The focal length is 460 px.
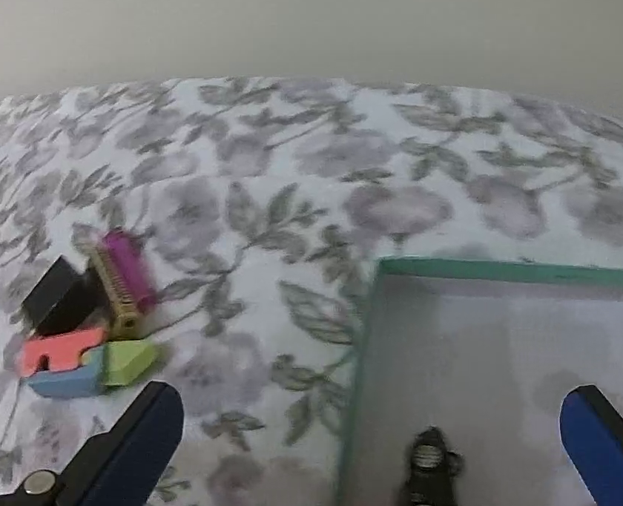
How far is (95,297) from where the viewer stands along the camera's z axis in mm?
304

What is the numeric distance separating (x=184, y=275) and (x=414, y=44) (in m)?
0.285

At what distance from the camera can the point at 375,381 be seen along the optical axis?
0.235 m

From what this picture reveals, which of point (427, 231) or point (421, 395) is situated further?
point (427, 231)

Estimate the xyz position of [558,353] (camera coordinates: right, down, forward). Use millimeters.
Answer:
(135, 56, 221)

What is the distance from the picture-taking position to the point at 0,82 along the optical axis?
0.630 metres

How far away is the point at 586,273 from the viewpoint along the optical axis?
22.1cm

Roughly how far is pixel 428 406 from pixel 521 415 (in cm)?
4.9

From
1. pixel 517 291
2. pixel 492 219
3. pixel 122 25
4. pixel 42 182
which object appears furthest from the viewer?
pixel 122 25

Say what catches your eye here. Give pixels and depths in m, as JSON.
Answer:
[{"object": "black toy car", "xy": [434, 494], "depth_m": 0.167}, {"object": "teal box", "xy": [360, 368], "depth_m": 0.232}, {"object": "coral block", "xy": [60, 351], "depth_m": 0.266}]

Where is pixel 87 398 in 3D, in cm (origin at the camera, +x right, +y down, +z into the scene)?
(-15.0, 9.4, 26.3)

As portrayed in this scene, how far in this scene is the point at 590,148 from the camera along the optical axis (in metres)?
0.311

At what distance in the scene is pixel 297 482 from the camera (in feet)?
0.698

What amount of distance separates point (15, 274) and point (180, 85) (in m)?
0.268

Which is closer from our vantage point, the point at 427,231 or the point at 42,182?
the point at 427,231

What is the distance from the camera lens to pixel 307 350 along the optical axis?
0.258 metres

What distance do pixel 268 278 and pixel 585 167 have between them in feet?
0.821

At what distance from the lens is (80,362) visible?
0.261 metres
